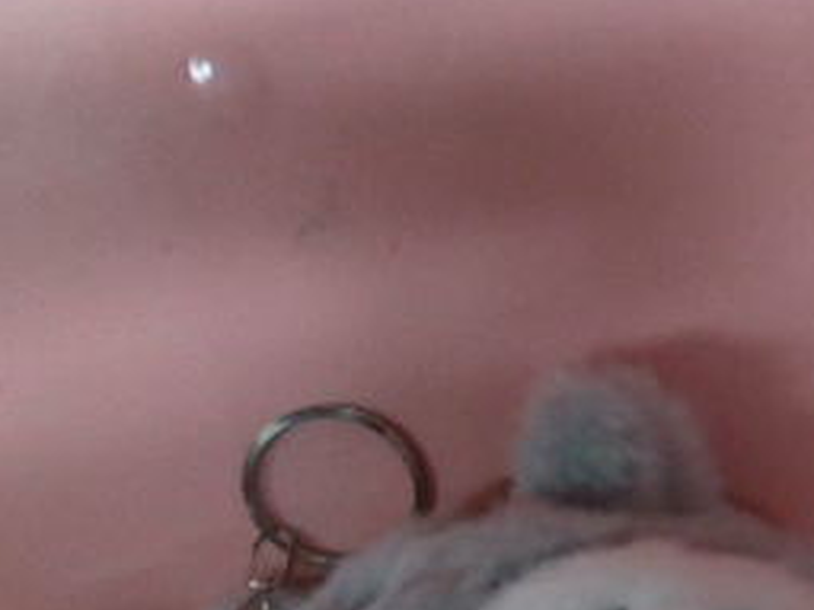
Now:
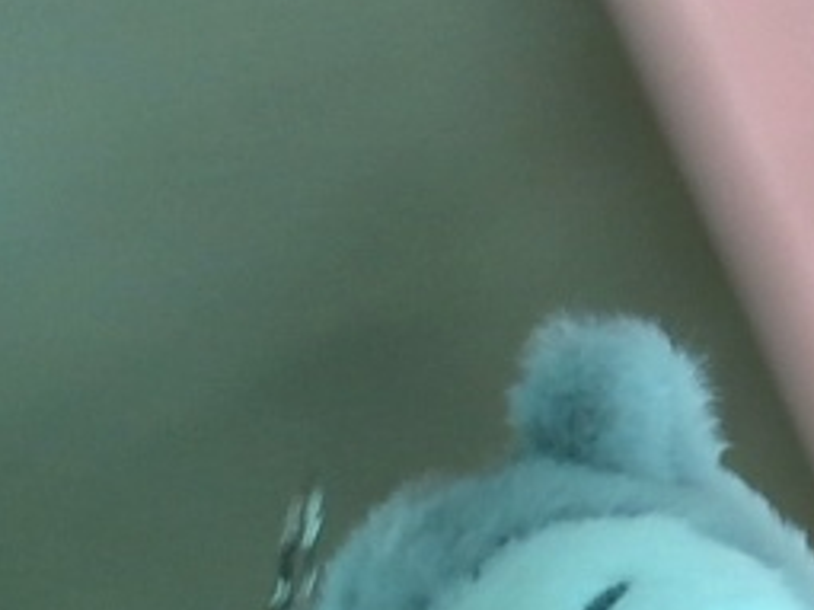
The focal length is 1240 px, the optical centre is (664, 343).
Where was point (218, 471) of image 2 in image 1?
out of view
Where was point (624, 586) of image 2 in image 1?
moved
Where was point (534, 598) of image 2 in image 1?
moved
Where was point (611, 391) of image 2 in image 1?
moved
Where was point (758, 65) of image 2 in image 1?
out of view
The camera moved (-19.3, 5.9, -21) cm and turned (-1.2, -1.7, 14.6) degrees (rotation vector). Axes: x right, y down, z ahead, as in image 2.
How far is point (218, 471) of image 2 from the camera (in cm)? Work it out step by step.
Match in image 1: out of view, so can't triangulate
Depth by eye ~ 39.0 cm
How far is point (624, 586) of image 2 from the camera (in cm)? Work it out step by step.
Match in image 1: it moved, so can't triangulate
Depth by eye ~ 11.9 cm
